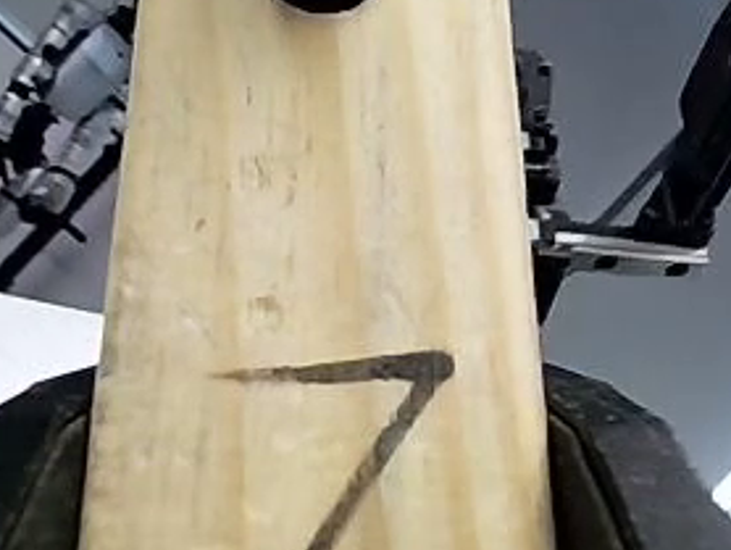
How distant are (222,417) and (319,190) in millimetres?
26

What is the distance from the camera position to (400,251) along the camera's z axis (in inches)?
3.08

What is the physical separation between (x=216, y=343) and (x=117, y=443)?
0.01 meters

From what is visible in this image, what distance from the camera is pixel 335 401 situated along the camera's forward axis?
7.4cm

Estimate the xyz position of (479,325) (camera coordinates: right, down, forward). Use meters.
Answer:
(0.011, 0.005, 0.075)

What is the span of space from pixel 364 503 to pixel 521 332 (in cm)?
2.7

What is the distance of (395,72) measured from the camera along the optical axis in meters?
0.08

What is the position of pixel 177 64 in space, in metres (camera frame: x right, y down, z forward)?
(-0.021, -0.024, 0.091)

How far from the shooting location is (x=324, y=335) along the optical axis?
3.06 inches

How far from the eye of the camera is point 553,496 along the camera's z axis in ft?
0.22

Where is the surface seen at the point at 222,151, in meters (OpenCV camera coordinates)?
(-0.016, -0.013, 0.087)

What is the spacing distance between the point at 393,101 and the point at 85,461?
46mm

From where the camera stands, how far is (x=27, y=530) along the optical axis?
0.193 ft

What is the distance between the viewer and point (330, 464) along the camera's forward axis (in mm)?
70

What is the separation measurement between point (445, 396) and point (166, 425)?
0.03 m

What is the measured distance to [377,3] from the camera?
89 millimetres

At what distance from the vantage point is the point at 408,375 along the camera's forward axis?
0.07 m
